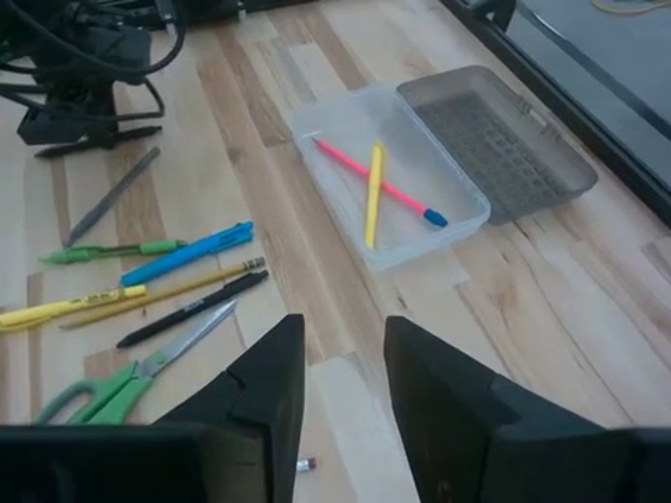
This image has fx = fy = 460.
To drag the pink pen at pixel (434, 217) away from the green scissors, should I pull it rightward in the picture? yes
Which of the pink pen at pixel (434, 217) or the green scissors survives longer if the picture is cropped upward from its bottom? the pink pen
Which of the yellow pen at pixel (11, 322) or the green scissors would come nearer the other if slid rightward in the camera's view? the yellow pen
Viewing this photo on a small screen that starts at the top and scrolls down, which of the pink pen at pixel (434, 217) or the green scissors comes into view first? the pink pen
